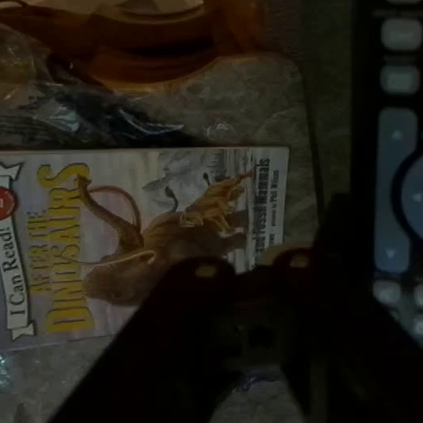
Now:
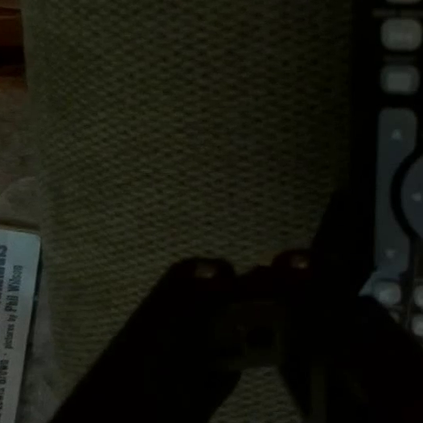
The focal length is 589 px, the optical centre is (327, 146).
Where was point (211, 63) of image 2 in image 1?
out of view
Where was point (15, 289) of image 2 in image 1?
[275, 187]
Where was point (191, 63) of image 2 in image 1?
out of view
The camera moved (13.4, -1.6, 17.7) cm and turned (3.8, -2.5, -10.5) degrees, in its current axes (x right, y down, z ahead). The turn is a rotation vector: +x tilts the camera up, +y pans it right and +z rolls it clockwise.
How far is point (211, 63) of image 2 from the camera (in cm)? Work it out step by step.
Match in image 1: out of view, so can't triangulate
Depth by eye ≈ 15.9 cm
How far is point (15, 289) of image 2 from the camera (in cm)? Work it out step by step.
Match in image 1: (275, 187)
Lens distortion: small
With the camera's turn undone = (275, 187) rotated by (-3.8, 2.5, 10.5) degrees = (290, 218)
Parallax in x = 290 - 15 = 275 px
Pixels from centre = 290 - 327 = -37 px
Depth = (focal length × move right - pixels from centre × move ahead) / parallax = (589 × 13.4 - (-37) × 17.7) / 275 = (7892.6 - (-654.9)) / 275 = 8547.5 / 275 = 31.1 cm
